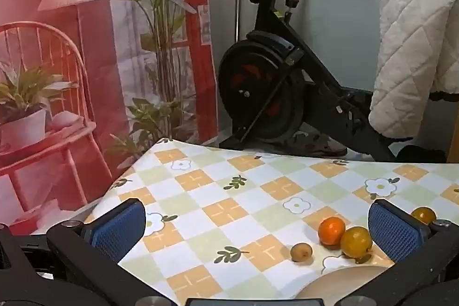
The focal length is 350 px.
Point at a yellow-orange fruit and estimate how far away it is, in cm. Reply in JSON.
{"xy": [356, 242], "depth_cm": 42.0}
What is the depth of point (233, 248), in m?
0.467
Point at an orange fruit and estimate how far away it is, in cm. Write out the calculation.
Location: (331, 230)
Opposite edges: (325, 247), (335, 216)
Span in pixels = √((335 − 325)² + (247 − 216)²) = 33 px
True span ≈ 4.5 cm
Depth = focal length × true span / span in pixels = 350 × 4.5 / 33 = 47.7 cm
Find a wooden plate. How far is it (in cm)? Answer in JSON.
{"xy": [345, 281], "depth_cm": 38.2}
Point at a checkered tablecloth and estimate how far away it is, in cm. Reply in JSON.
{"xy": [245, 192], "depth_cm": 58.4}
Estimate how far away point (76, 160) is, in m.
0.945
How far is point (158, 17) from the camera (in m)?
1.051
